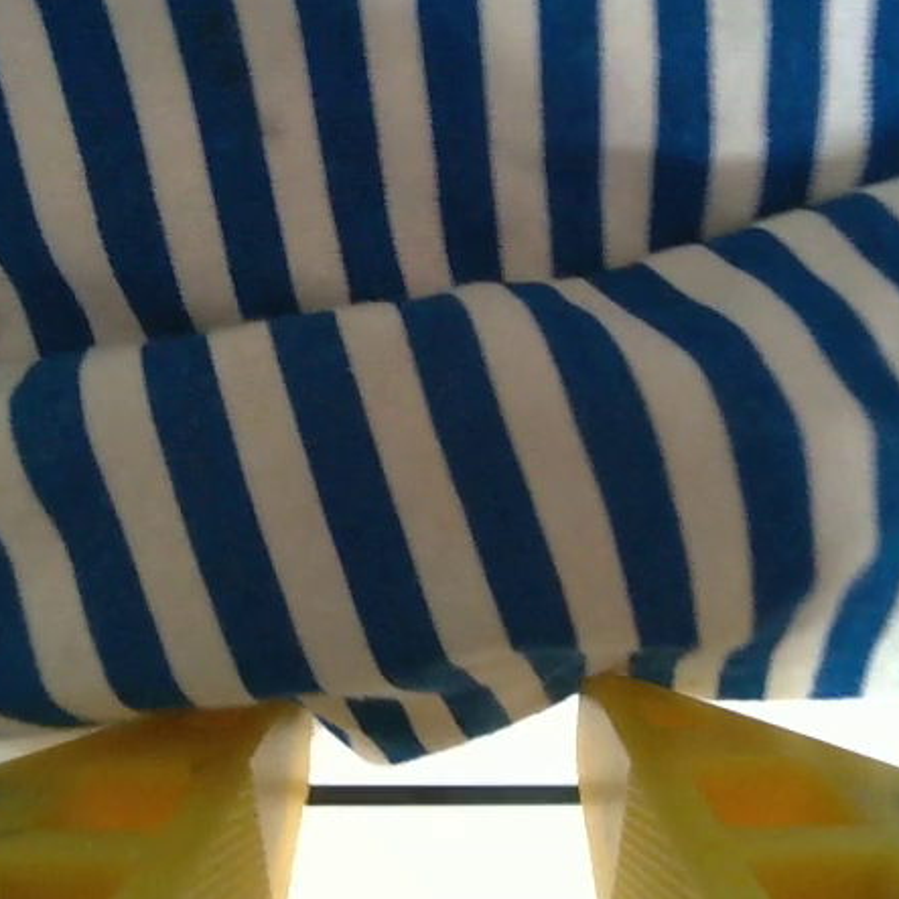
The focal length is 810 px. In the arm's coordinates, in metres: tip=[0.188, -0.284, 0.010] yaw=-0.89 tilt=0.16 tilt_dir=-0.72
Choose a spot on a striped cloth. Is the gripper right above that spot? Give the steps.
Striped cloth: at (244, 356)
Going straight down, the gripper lands at: (440, 713)
Gap right in the image ≈ -0.018 m
Gap up in the image ≈ 0.046 m
Image right, in the arm's axes = (cos(yaw), sin(yaw)) = (cos(-0.89), sin(-0.89)) = (0.629, -0.777)
Image up, in the arm's axes = (-sin(yaw), cos(yaw)) = (0.777, 0.629)
Move = gap right × image right + gap up × image up = -0.018 × (0.629, -0.777) + 0.046 × (0.777, 0.629) = (0.024, 0.043) m
New position = tip + move = (0.188, -0.284) + (0.024, 0.043) = (0.212, -0.241) m
Distance to move = √(0.024² + 0.043²) = 0.049 m
Lined up (within 0.02 m)? 0.049 ≥ 0.02, so no
